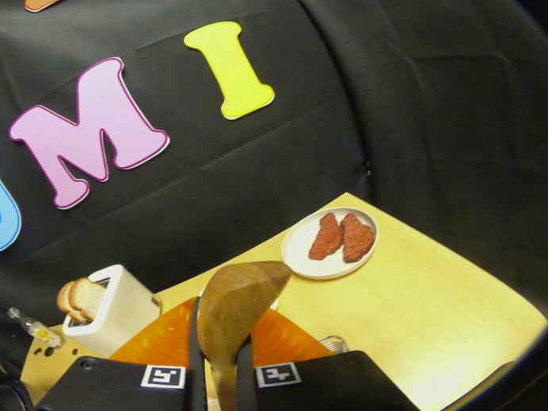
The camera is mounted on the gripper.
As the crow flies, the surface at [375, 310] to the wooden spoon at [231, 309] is 367 millimetres.
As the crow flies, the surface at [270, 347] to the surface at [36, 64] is 769 millimetres.
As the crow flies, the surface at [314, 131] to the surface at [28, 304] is 1142 millimetres.
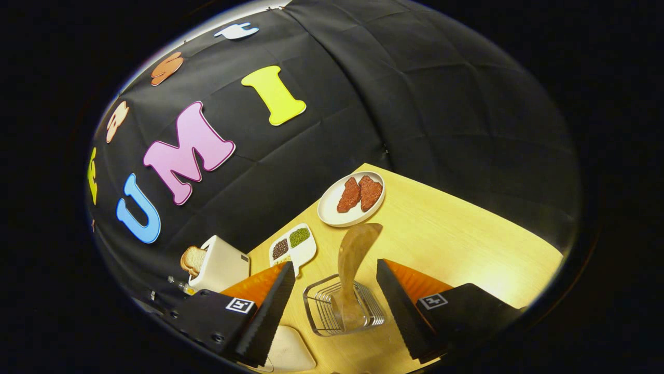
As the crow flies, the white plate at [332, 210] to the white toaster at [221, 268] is 382 millimetres.
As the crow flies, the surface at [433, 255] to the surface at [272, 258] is 417 millimetres.
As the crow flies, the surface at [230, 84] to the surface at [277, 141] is 363 millimetres.
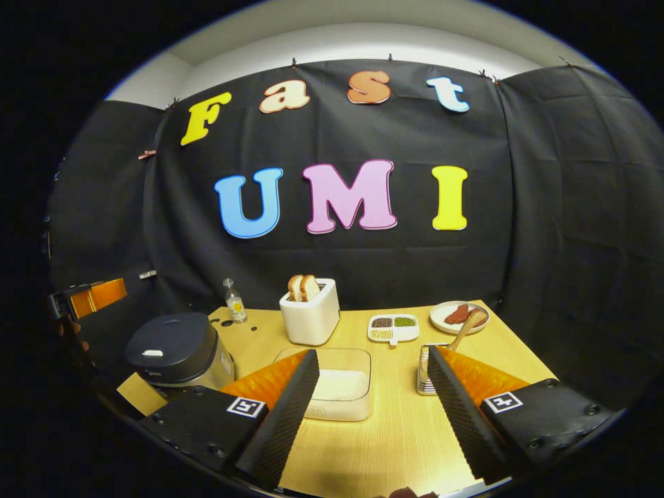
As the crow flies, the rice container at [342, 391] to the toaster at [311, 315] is 256 millimetres.
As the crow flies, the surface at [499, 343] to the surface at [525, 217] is 741 millimetres.
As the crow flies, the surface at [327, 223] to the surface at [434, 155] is 567 millimetres.
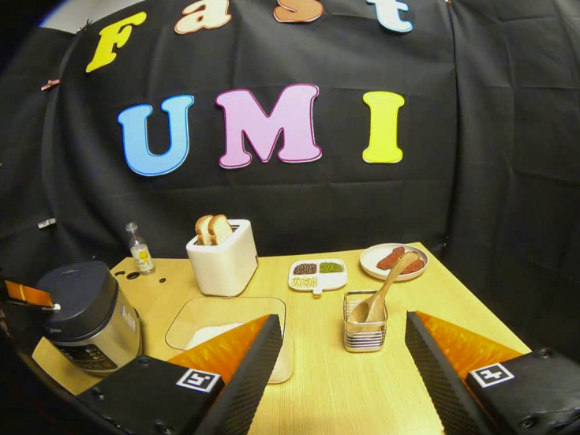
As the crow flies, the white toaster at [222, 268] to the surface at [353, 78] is 839 millimetres.
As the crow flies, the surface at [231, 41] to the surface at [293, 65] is 269 millimetres.
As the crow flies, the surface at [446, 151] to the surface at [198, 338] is 1135 millimetres.
